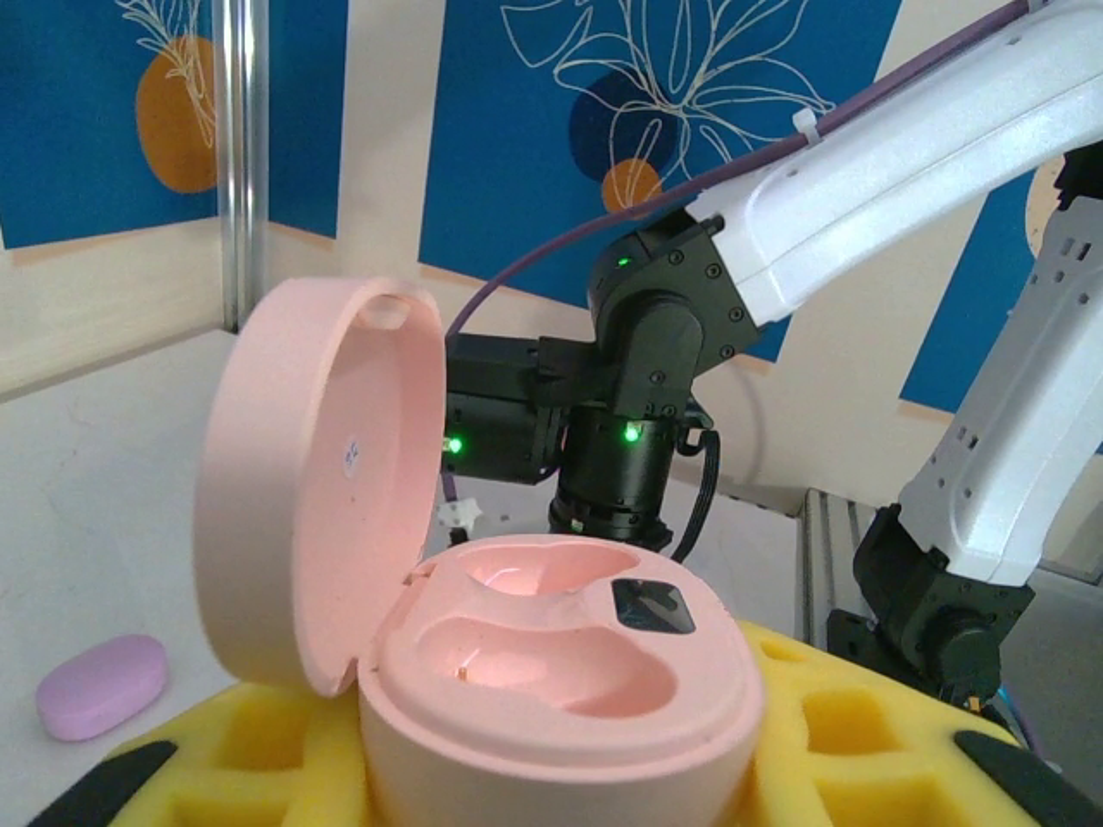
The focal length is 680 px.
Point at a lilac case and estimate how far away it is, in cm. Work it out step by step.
Position in the image: (105, 684)
Edge pixels: (86, 652), (121, 723)
Apparent size = √((121 - 86)² + (723 - 652)²) = 79 px
Actual size ≈ 4.3 cm
Distance from the camera = focal length · actual size / apparent size = 680 · 4.3 / 79 = 37.0 cm
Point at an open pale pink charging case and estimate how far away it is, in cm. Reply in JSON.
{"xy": [560, 690], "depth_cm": 7.1}
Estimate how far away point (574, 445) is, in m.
0.34
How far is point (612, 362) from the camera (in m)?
0.30
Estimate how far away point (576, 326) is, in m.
0.76
